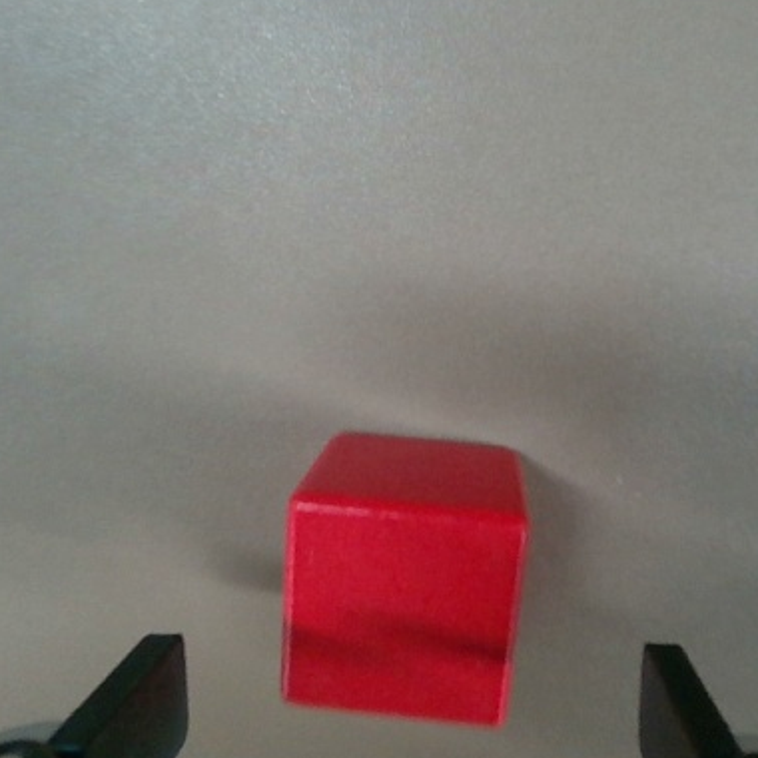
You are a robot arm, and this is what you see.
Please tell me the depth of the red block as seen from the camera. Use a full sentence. From the look of it, the red block is 6.3 inches from the camera.
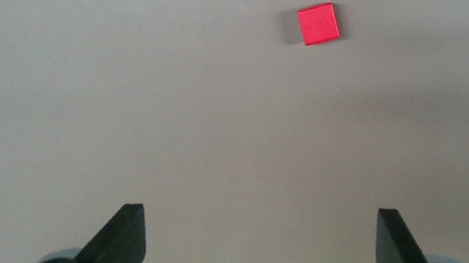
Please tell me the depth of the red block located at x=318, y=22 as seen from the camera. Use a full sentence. From the look of it, the red block located at x=318, y=22 is 21.5 inches from the camera.
